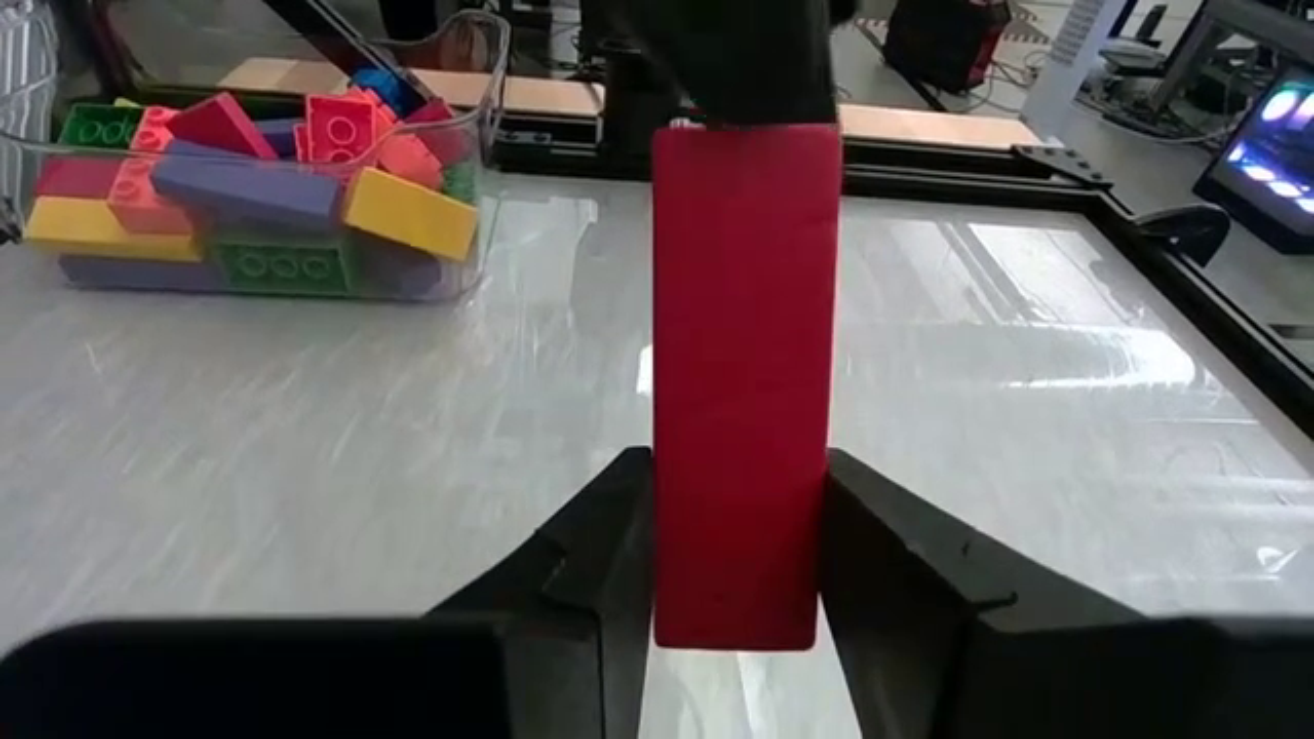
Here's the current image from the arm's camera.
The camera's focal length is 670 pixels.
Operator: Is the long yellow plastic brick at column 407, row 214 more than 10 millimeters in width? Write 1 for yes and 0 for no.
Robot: 1
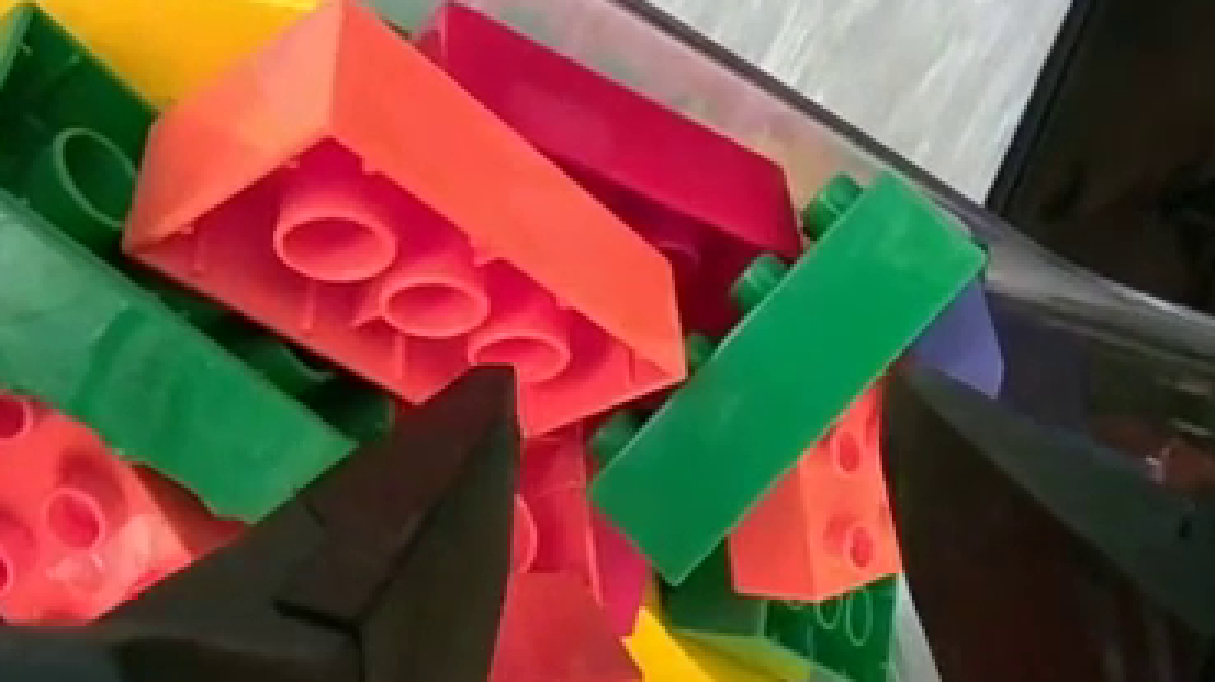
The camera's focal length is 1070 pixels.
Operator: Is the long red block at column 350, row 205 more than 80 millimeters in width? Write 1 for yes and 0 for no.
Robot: 0
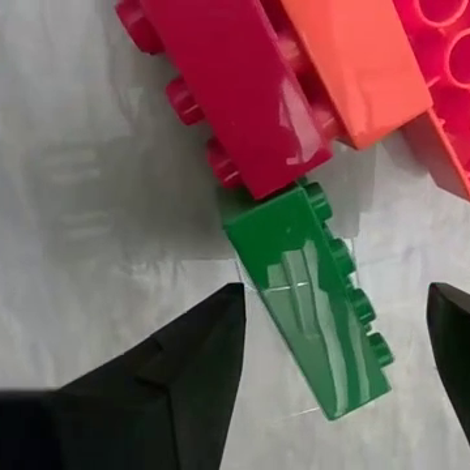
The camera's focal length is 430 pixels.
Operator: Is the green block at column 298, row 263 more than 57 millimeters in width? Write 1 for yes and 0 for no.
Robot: 0
